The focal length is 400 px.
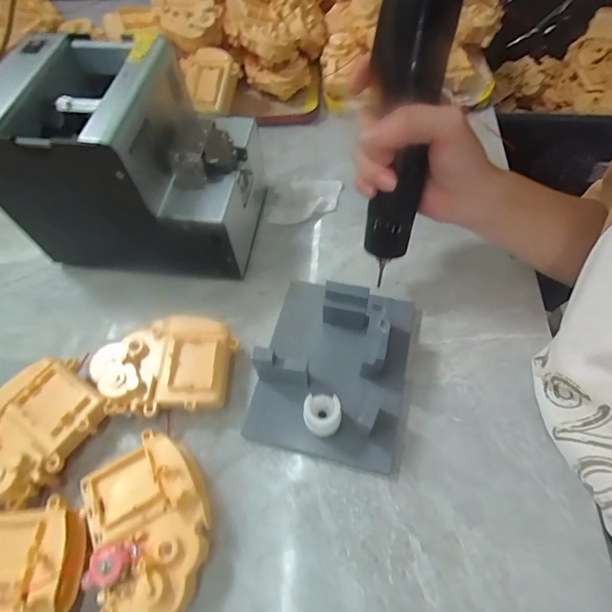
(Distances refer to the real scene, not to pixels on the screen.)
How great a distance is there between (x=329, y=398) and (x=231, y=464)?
86 mm

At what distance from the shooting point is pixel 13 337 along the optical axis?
1.153ft

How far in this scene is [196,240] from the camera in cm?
31.6

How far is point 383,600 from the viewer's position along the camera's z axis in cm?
24.3

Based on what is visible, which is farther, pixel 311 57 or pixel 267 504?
pixel 311 57

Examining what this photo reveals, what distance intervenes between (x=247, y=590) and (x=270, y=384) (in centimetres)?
13.1

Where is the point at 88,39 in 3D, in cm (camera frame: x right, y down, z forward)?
(-17.4, -21.3, 32.0)

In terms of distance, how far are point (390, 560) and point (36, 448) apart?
9.66 inches

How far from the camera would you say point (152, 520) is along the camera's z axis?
9.75 inches

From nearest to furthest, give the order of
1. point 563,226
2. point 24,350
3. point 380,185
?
1. point 380,185
2. point 563,226
3. point 24,350

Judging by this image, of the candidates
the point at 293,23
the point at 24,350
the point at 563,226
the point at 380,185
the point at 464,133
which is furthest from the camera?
the point at 293,23

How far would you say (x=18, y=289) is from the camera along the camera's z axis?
37.8 centimetres

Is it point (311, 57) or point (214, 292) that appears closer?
point (214, 292)

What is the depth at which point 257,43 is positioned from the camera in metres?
0.433

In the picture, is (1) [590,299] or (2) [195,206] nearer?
(1) [590,299]

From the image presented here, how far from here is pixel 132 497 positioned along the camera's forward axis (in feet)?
0.827

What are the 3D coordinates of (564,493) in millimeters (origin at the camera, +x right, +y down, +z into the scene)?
(173, 125, 267)

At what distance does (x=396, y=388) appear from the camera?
30.1 centimetres

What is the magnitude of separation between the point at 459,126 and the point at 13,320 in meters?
0.394

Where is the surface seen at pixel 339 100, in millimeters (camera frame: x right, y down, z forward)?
(40, -247, 479)

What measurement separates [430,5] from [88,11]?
2.671 feet

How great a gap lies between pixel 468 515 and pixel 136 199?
31.3 centimetres

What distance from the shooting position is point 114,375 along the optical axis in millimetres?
286
